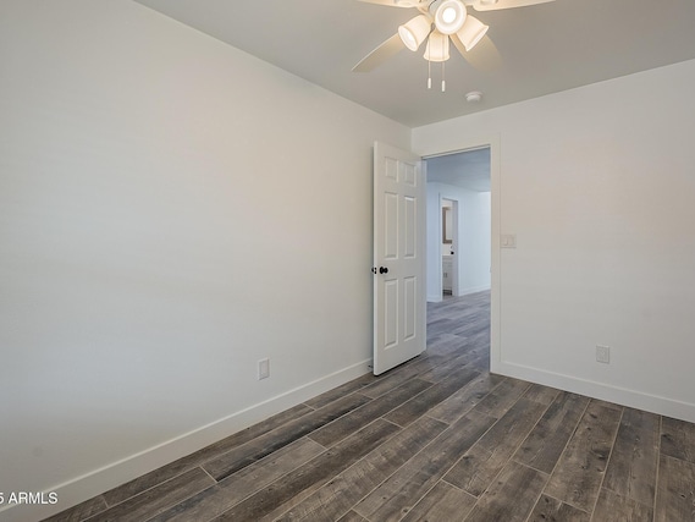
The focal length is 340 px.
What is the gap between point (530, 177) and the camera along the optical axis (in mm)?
2793

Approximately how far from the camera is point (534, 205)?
279cm

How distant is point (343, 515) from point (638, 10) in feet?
9.31

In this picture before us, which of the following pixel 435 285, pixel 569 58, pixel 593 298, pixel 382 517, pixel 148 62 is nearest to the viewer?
pixel 382 517

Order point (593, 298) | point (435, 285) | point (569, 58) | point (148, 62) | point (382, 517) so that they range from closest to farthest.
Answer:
point (382, 517), point (148, 62), point (569, 58), point (593, 298), point (435, 285)

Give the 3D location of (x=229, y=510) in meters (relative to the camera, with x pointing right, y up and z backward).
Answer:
(-0.53, -1.12, -1.53)

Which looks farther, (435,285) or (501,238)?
(435,285)

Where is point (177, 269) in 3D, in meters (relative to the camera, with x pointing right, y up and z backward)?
(-0.94, -0.05, -1.91)

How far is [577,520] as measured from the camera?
140 centimetres

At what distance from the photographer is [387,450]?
1.93 metres

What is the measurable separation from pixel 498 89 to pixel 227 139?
2.08 meters

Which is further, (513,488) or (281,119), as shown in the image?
(281,119)

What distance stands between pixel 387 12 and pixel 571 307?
2.47 m

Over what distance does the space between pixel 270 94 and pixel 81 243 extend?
1456mm

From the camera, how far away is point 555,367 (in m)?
2.72

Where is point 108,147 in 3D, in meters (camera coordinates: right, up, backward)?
(-1.15, 0.55, -1.67)

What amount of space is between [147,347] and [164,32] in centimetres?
168

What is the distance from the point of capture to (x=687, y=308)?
7.10 ft

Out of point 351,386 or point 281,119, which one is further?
point 351,386

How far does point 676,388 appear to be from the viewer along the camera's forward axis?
221cm

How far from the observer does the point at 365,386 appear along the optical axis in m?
2.80

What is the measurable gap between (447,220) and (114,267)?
26.6 feet

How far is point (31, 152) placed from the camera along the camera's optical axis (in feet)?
4.88
